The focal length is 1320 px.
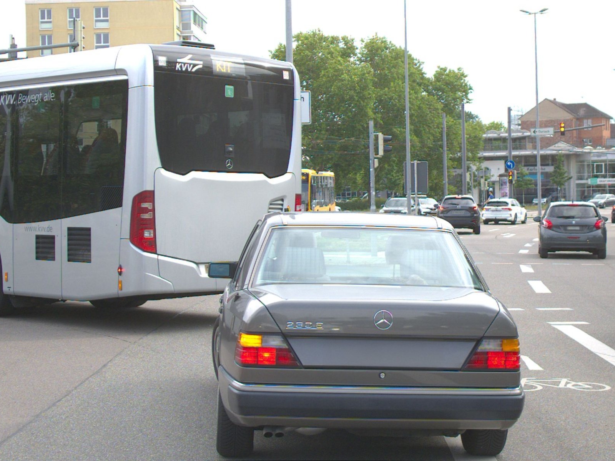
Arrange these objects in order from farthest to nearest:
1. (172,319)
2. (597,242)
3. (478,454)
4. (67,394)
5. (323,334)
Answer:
(597,242)
(172,319)
(67,394)
(478,454)
(323,334)

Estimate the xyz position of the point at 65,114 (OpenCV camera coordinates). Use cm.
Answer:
(-347, -165, 1882)

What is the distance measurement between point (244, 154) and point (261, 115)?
540mm

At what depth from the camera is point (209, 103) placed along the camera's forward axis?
1447cm

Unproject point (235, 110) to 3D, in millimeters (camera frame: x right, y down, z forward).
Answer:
(-807, -1333, 14691)

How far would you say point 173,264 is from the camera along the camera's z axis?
14255 millimetres

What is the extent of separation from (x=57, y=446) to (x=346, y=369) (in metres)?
2.45

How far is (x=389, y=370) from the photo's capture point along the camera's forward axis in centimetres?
653

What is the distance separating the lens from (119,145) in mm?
15073

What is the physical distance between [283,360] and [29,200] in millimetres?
10156

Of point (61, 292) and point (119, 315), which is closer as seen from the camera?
point (61, 292)

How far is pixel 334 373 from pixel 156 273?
7.80 metres

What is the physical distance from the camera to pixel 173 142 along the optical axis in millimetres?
14324

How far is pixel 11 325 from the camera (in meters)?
15.4

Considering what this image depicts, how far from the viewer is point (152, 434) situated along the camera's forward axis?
28.0 ft

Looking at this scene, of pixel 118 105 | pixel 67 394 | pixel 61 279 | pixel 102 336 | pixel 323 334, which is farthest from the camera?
pixel 118 105

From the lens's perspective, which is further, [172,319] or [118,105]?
[118,105]

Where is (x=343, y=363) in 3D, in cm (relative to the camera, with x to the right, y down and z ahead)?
(18, 65, 644)

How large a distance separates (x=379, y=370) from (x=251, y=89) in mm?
8769

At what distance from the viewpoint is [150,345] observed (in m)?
13.7

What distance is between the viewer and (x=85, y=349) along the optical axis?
43.0ft

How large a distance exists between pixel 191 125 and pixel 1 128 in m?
6.68

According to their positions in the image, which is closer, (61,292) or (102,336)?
(102,336)
